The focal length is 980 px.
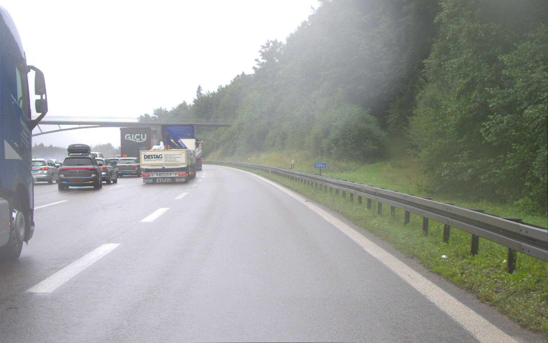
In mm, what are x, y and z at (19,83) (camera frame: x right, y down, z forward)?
(-3592, -1196, 13917)

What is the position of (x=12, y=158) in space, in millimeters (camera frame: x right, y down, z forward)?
(-3521, -124, 13244)

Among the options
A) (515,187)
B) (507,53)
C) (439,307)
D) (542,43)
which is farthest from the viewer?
(515,187)

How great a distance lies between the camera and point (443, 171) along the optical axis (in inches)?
1602

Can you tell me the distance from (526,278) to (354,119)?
6507 centimetres

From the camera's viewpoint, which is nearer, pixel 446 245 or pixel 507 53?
pixel 446 245

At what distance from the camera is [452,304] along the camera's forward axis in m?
10.1

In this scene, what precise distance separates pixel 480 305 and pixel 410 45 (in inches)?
2598

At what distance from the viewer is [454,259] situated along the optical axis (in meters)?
13.5

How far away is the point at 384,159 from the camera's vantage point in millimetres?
75379

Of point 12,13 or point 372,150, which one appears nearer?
point 12,13

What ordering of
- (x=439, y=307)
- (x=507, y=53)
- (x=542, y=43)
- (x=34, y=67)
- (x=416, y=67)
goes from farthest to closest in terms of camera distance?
(x=416, y=67) → (x=507, y=53) → (x=542, y=43) → (x=34, y=67) → (x=439, y=307)

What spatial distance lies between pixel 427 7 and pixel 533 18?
32.7 meters

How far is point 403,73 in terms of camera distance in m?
78.8

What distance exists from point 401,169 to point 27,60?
5522 cm

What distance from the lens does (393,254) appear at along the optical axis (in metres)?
15.2

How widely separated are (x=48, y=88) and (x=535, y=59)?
55.8 ft

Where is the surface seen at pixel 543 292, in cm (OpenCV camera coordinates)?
(288, 131, 1037)

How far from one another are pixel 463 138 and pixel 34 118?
21.5m

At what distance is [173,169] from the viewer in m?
54.7

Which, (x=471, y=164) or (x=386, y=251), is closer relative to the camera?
(x=386, y=251)

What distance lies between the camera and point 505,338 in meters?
8.22

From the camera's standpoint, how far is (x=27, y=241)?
14051mm
